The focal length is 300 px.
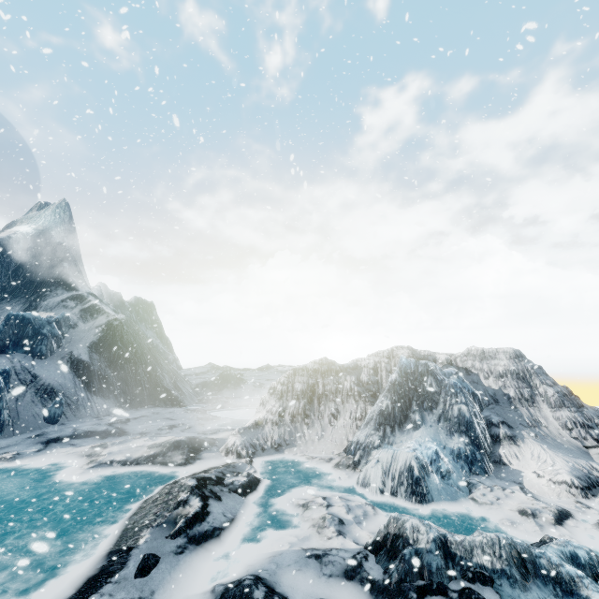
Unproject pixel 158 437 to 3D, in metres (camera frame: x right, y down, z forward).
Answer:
(-9.10, 8.92, 19.34)

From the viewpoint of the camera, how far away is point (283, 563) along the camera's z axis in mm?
7773

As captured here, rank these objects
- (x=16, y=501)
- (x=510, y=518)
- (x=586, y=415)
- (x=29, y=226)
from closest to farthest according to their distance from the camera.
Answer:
(x=510, y=518)
(x=16, y=501)
(x=586, y=415)
(x=29, y=226)

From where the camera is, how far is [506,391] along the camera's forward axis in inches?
693

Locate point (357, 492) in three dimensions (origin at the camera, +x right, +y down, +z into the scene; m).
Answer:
(2.36, 7.92, 12.27)

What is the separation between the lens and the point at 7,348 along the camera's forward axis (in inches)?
1103

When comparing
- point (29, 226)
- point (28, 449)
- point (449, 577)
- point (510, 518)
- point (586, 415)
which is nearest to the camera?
point (449, 577)

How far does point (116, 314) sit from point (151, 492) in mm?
36570

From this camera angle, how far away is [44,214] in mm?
52500

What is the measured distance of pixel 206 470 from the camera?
1395cm

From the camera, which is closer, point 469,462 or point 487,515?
point 487,515

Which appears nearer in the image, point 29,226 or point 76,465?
point 76,465

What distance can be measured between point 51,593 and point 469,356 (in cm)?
2255

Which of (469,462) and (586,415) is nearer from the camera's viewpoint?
(469,462)

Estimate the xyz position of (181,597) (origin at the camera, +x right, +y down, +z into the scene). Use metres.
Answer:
(-2.74, 6.90, 6.93)

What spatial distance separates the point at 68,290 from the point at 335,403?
41.6 metres

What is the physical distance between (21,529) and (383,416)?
1558 centimetres

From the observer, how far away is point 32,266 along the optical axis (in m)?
44.0

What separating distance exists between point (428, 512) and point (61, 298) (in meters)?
46.4

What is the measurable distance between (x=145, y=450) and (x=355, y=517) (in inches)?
501

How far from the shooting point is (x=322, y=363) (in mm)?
22312

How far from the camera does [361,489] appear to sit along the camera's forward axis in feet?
40.2

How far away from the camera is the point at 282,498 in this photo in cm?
1173
